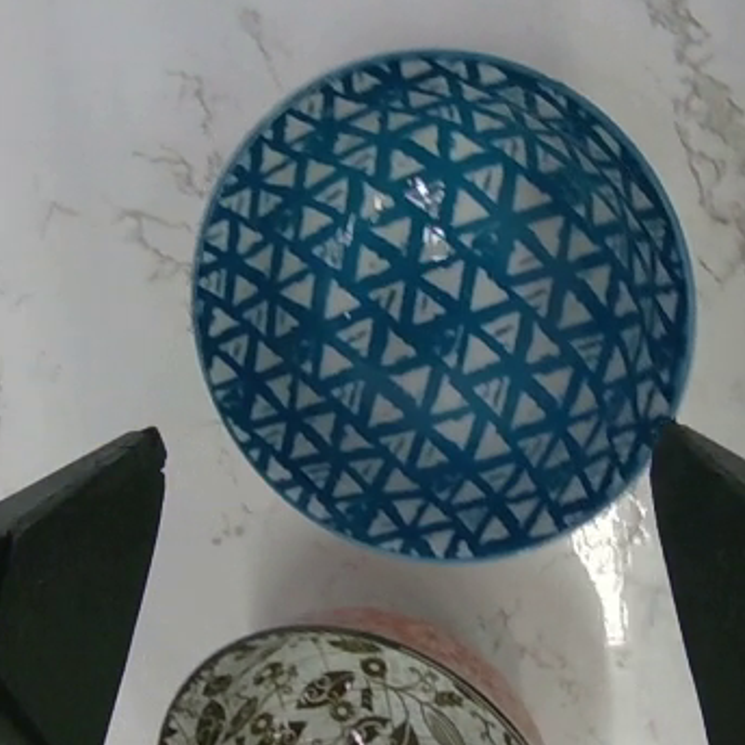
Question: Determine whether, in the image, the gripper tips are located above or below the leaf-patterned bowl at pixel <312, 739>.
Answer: In the image, the gripper tips are above the leaf-patterned bowl at pixel <312, 739>.

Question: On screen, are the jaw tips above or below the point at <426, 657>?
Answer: In the image, the jaw tips are above the point at <426, 657>.

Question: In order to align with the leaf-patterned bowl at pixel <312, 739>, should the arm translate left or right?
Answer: Left, as far as I can tell.

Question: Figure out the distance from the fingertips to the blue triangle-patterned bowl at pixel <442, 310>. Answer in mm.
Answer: My estimate: 96 mm.

